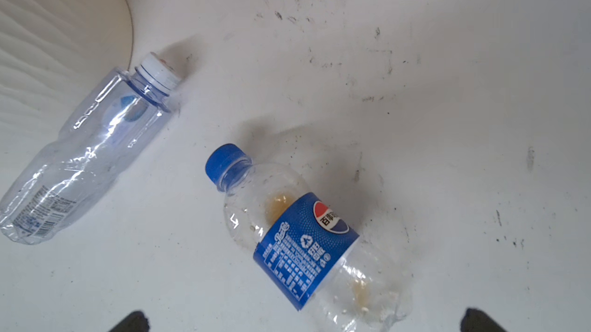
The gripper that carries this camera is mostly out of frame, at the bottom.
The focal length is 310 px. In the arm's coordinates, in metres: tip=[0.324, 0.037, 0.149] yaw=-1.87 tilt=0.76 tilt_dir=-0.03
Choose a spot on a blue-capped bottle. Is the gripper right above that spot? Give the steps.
Blue-capped bottle: pixel (330, 272)
Where the gripper would land: (340, 293)
Error right in the image ≈ -0.005 m
Error up in the image ≈ 0.011 m
Image right, in the arm's axes = (cos(yaw), sin(yaw)) = (cos(-1.87), sin(-1.87)) = (-0.295, -0.956)
Image up, in the arm's axes = (-sin(yaw), cos(yaw)) = (0.956, -0.295)
Move = error right · image right + error up · image up = -0.005 · (-0.295, -0.956) + 0.011 · (0.956, -0.295) = (0.012, 0.002) m
Target = tip + move = (0.324, 0.037) + (0.012, 0.002) = (0.336, 0.039) m
Length of the move = √(0.012² + 0.002²) = 0.012 m
Lined up (within 0.02 m)? 0.012 < 0.02, so yes
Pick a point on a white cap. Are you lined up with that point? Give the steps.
White cap: pixel (153, 68)
Where the gripper would land: (340, 293)
Error right in the image ≈ -0.151 m
Error up in the image ≈ 0.152 m
Image right, in the arm's axes = (cos(yaw), sin(yaw)) = (cos(-1.87), sin(-1.87)) = (-0.295, -0.956)
Image up, in the arm's axes = (-sin(yaw), cos(yaw)) = (0.956, -0.295)
Move = error right · image right + error up · image up = -0.151 · (-0.295, -0.956) + 0.152 · (0.956, -0.295) = (0.190, 0.100) m
Target = tip + move = (0.324, 0.037) + (0.190, 0.100) = (0.514, 0.137) m
Length of the move = √(0.190² + 0.100²) = 0.215 m
Lined up (within 0.02 m)? 0.215 ≥ 0.02, so no
